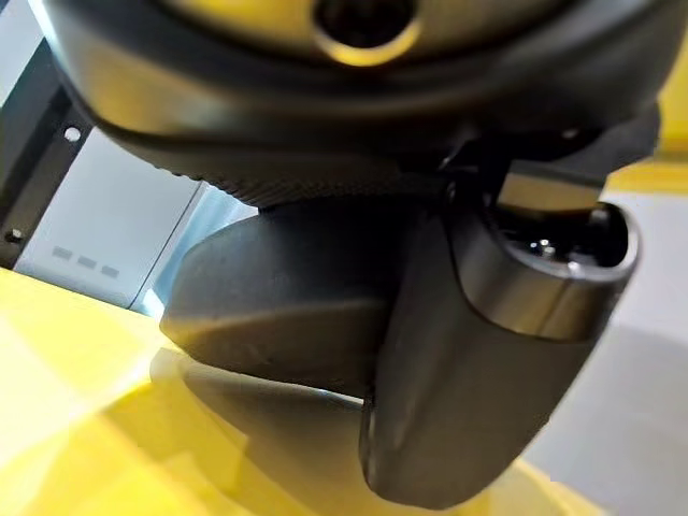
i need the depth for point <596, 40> 42 mm
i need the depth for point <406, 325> 71 mm
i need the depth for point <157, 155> 60 mm
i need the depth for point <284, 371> 97 mm
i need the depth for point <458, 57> 47 mm
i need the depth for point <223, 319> 93 mm
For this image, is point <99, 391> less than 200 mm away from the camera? Yes
